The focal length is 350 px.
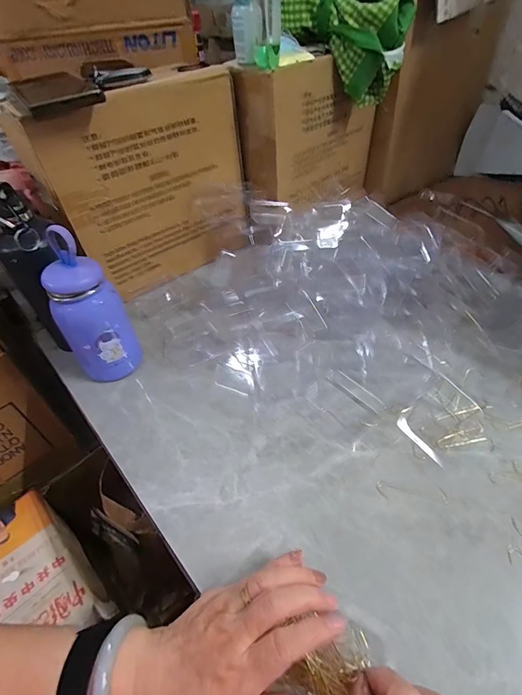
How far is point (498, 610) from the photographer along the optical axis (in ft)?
0.918

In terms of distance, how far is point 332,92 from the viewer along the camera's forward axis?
1.767ft

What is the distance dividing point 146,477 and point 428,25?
0.792 metres

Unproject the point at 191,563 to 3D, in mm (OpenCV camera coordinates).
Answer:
(-60, 185, 314)

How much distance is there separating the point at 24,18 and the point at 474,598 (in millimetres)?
998

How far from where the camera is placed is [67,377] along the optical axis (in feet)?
1.608

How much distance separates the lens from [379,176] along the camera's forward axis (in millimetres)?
726

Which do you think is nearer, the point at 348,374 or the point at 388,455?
the point at 388,455

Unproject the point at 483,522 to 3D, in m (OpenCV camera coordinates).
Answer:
(0.199, 0.155, 0.321)

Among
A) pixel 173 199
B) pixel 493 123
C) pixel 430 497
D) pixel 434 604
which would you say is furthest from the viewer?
pixel 493 123

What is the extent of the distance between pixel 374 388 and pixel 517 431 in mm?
151

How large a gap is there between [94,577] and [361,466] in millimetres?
498

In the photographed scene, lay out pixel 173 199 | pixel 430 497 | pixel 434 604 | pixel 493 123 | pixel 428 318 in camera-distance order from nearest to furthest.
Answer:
pixel 434 604 → pixel 430 497 → pixel 428 318 → pixel 173 199 → pixel 493 123

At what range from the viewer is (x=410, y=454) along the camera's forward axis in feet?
1.206

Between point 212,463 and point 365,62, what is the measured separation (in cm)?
59.2

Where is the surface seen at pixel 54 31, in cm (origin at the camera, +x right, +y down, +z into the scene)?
(-35.0, -53.6, 58.0)

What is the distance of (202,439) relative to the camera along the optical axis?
0.399 m

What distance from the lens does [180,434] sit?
406mm

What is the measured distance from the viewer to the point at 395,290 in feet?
1.614

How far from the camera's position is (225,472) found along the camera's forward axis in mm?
372

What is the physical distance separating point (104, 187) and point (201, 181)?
0.146 m

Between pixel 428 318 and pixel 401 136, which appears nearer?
pixel 428 318

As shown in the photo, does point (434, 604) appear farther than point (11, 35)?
No
